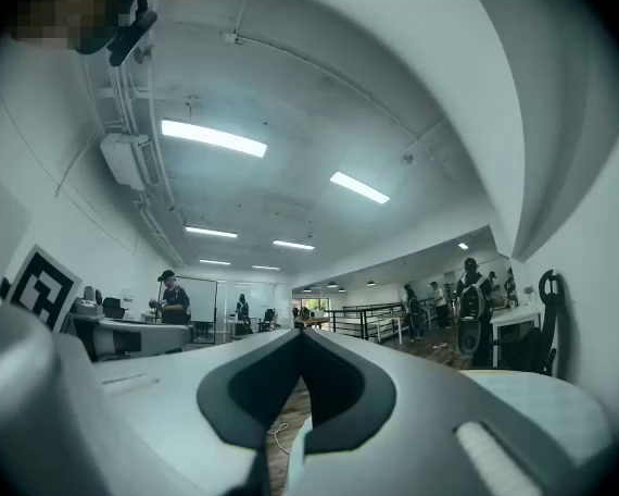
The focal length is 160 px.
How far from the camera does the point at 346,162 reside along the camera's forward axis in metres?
2.493

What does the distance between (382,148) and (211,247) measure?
6.054m

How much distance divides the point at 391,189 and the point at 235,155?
292.5 cm

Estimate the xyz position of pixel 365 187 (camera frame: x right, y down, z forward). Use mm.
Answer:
(837, -900, 2314)

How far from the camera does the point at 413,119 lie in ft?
4.913

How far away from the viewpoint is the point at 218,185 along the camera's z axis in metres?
2.904

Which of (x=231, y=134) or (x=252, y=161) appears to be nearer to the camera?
(x=231, y=134)

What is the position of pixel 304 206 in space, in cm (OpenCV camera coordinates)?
(-11.0, -96.6, 371.4)

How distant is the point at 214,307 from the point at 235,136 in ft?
10.163

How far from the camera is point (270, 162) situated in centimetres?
249.1

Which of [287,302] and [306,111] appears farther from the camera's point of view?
[287,302]

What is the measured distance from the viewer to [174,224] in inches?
153.07

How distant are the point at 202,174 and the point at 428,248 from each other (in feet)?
15.123

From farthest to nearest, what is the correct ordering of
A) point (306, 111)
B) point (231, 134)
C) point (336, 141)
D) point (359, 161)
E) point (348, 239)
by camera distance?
point (348, 239), point (359, 161), point (336, 141), point (306, 111), point (231, 134)

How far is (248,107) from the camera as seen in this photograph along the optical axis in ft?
5.112

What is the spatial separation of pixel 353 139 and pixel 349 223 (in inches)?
100.81

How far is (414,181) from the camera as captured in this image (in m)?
2.691

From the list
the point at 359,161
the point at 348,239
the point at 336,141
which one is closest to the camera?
the point at 336,141

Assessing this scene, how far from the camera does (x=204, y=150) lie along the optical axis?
2.078 m

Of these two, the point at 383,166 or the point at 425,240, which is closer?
the point at 383,166

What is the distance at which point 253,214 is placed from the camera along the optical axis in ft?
13.295

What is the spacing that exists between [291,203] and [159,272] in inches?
206.00

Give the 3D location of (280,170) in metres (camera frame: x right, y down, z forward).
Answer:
(-0.492, -1.348, 2.666)
